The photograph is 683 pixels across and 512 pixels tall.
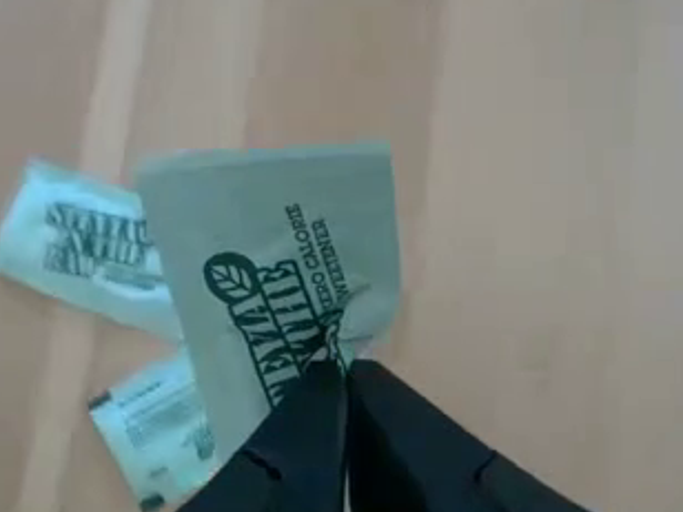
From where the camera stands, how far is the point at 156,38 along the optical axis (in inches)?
7.83

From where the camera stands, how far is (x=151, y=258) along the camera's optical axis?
0.188 meters

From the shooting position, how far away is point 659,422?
0.175m

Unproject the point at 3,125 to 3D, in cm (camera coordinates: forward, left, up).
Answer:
(19.7, 9.7, 3.8)

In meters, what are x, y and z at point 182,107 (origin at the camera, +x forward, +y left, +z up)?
(0.195, 0.044, 0.041)

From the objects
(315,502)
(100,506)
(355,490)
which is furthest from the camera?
(100,506)

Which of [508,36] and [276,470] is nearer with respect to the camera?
[276,470]

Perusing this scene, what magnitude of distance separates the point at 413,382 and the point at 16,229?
0.115 metres

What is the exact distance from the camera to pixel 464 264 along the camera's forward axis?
18.4 cm

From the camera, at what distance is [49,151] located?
0.194m

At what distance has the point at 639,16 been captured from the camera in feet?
0.632

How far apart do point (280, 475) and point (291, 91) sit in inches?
5.56

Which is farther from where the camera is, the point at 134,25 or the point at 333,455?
the point at 134,25

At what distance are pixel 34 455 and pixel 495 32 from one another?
0.539 ft

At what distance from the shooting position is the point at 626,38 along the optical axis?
0.629ft

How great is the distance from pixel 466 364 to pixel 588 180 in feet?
0.180

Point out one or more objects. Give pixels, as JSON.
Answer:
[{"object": "pale green Stevia packet", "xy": [276, 253]}]

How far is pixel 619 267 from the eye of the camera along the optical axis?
7.15 inches
